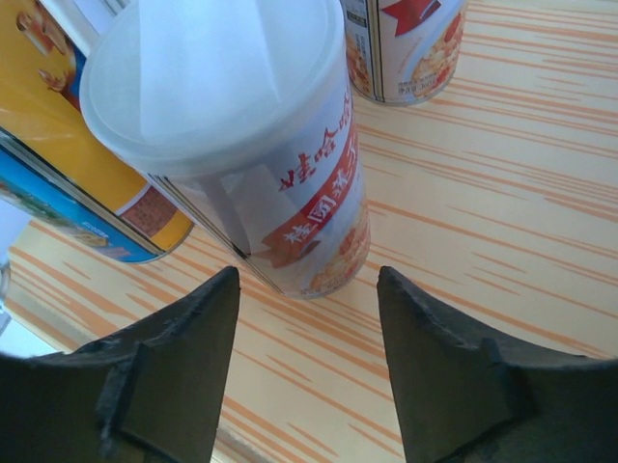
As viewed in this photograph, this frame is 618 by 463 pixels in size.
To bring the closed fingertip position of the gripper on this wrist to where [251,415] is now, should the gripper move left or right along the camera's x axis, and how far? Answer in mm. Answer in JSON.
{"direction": "left", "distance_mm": 24}

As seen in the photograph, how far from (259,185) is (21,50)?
0.265 feet

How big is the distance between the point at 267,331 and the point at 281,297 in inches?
0.67

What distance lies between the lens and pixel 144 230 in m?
0.180

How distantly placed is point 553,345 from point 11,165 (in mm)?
209

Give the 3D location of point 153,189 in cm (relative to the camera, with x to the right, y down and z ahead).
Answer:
(-7.2, -1.9, 17.0)

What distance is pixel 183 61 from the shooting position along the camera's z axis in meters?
0.086

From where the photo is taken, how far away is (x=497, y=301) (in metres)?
0.162

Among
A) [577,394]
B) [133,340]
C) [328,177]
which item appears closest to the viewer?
[577,394]

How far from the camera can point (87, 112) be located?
8.8 cm

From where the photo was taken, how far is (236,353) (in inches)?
6.87

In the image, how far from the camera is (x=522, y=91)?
0.203m

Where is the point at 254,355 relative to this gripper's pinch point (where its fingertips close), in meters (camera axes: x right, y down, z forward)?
(-0.024, 0.040, 0.023)

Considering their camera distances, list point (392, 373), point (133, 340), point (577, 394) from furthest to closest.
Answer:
point (392, 373)
point (133, 340)
point (577, 394)

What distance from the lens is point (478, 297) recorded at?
0.539 ft

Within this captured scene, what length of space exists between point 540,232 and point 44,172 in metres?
0.202

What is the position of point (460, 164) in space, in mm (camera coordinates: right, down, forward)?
(76, -34, 193)

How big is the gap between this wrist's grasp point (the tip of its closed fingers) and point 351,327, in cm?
3.9

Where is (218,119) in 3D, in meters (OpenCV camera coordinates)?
(-0.019, -0.023, 0.077)

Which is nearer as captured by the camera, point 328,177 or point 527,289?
point 328,177

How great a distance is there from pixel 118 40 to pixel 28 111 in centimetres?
4.2

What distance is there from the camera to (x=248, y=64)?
8.0cm

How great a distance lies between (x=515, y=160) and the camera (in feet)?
0.616

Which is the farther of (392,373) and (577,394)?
(392,373)

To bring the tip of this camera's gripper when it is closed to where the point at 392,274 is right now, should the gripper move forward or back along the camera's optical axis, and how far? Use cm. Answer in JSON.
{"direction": "back", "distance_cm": 1.8}

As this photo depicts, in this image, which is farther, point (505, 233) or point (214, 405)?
point (505, 233)
